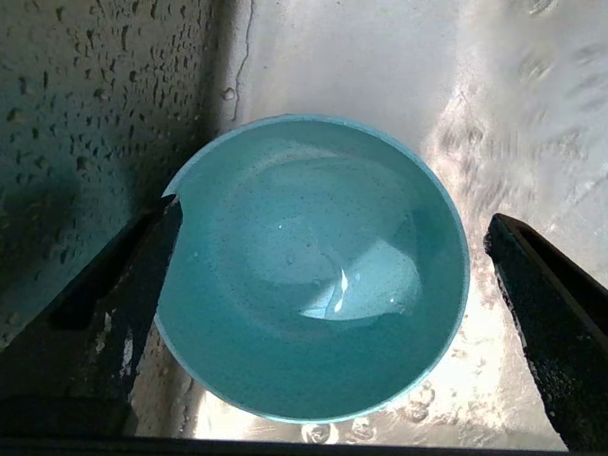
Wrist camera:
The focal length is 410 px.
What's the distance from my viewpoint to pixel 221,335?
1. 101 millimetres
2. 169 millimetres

2. 169 millimetres

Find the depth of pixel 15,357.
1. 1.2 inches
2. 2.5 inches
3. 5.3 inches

2. 2.5 inches

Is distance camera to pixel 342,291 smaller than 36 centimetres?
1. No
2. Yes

2. Yes

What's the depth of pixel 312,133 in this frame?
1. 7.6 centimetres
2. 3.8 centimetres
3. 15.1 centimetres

3. 15.1 centimetres

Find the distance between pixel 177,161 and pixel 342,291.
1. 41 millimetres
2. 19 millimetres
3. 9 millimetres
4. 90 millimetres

4. 90 millimetres

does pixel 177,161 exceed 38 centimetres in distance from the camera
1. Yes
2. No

2. No

